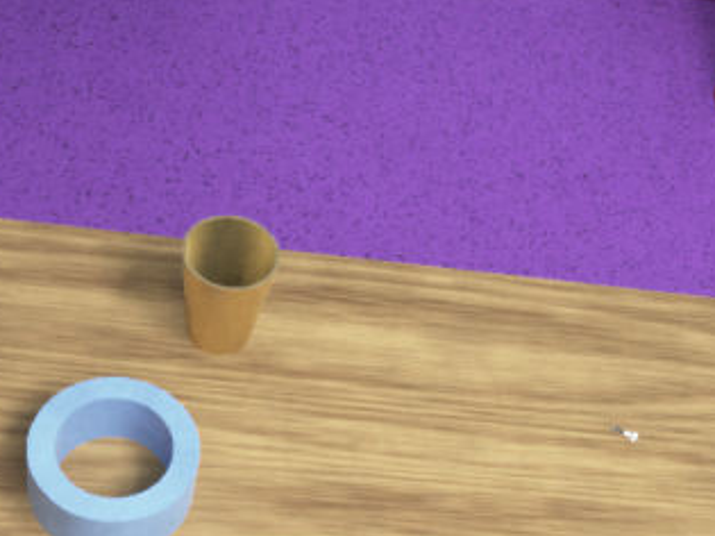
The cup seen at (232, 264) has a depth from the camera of 973 mm.
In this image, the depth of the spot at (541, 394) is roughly 1008 mm.
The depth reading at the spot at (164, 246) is 1032 mm.
